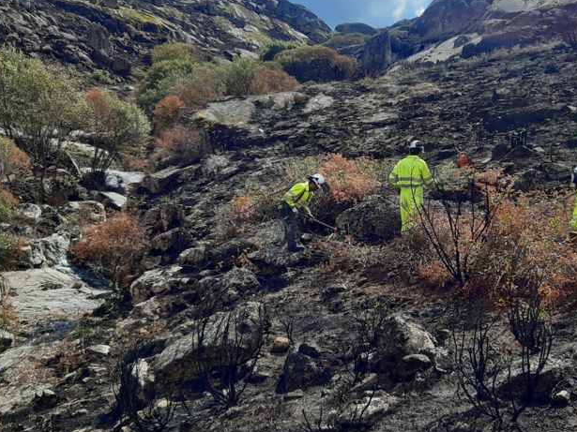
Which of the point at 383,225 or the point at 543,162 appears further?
the point at 543,162

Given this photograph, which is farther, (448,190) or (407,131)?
(407,131)

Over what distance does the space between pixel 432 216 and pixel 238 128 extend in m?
12.5

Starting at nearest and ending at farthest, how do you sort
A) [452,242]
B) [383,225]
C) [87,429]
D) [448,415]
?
[448,415], [87,429], [452,242], [383,225]

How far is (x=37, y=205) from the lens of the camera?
13.3 m

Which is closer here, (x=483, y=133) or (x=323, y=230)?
(x=323, y=230)

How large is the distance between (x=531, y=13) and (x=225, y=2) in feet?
182

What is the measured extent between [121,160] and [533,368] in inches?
690

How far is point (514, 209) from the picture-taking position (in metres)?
6.92

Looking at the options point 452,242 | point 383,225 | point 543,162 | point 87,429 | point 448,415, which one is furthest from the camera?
point 543,162

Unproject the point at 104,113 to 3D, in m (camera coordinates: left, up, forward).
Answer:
(6.39, 3.61, 18.46)

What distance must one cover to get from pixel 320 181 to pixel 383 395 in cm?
536

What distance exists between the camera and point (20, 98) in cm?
1608

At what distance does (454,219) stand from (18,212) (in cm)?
1002

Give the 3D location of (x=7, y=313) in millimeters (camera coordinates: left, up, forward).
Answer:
(4647, -1642, 8855)

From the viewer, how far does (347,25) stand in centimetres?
7321

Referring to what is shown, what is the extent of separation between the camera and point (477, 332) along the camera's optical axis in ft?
16.3

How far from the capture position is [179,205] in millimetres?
14052

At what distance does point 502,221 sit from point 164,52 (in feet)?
108

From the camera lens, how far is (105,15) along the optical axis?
47428 millimetres

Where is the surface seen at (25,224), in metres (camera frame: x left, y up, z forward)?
(5.94, -0.21, 12.12)

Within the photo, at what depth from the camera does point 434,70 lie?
83.3ft

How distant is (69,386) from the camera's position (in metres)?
6.72
